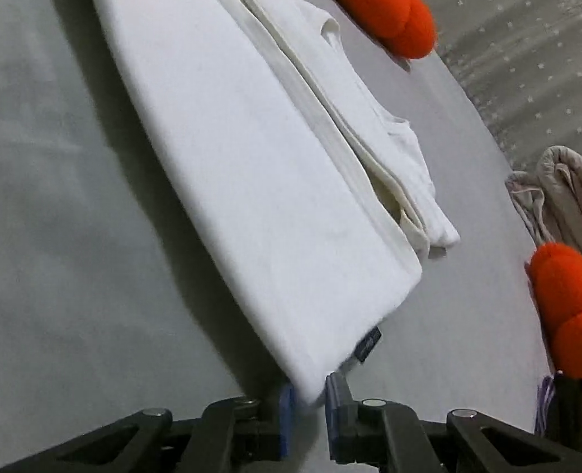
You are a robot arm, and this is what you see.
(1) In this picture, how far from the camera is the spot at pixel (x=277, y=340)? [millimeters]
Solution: 138 mm.
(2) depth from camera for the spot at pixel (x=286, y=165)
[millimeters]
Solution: 195 mm.
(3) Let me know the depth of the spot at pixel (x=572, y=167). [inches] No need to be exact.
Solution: 35 in.
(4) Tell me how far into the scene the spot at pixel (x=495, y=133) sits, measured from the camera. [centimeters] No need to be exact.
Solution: 228 cm.
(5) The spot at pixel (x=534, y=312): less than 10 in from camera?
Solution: No.
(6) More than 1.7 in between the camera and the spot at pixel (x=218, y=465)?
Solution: Yes.
